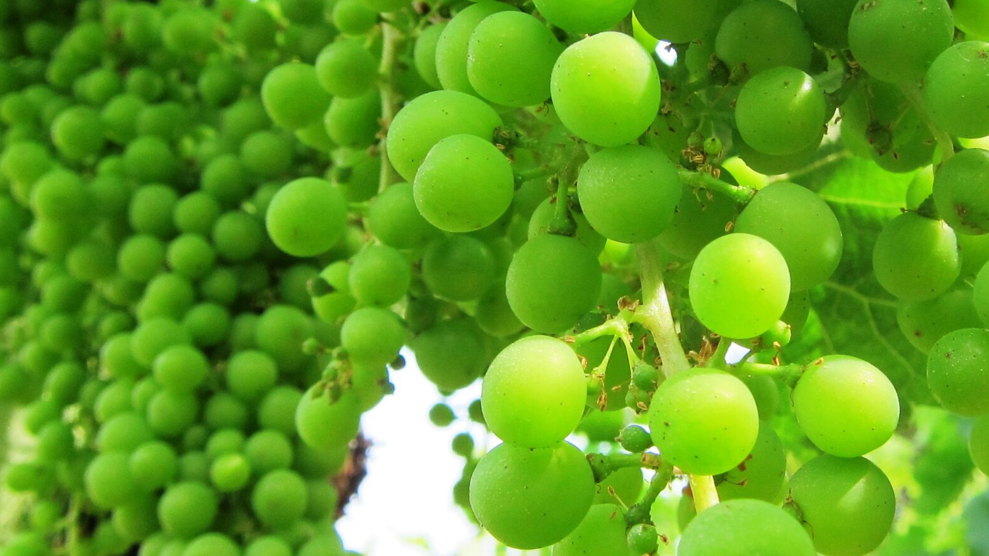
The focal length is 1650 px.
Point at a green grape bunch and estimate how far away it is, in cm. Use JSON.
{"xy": [162, 309], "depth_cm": 30.9}
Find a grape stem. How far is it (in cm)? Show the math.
Location: (659, 316)
Opposite edges: (643, 245), (698, 506)
Size in the image = sqrt((698 - 643)^2 + (506 - 245)^2) = 267 px
Actual size: about 3.0 cm
Depth = focal length * actual size / size in the image = 1650 * 3.0 / 267 = 18.5 cm
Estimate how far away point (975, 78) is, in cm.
19.0
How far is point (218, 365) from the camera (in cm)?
31.3
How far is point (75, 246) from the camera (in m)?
0.331
